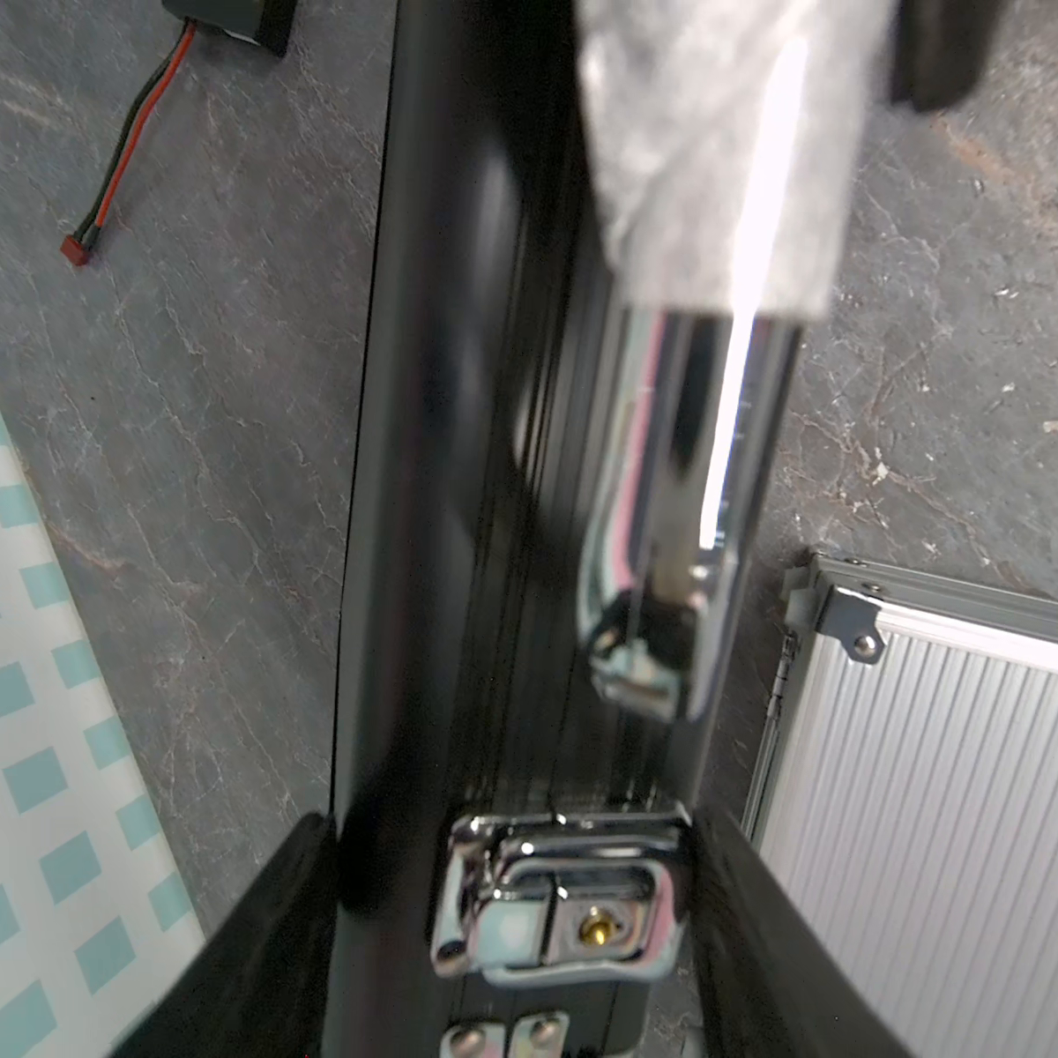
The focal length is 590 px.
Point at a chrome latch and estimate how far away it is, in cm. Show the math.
Pixel: (562, 905)
Endpoints: (558, 815), (561, 983)
Apparent size = √((561 − 558)² + (983 − 815)²) = 168 px
Real size ≈ 2.5 cm
Depth = focal length × real size ÷ apparent size = 590 × 2.5 ÷ 168 = 8.8 cm
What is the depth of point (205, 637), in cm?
37.6
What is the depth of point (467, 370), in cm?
7.4
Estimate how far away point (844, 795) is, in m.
0.195
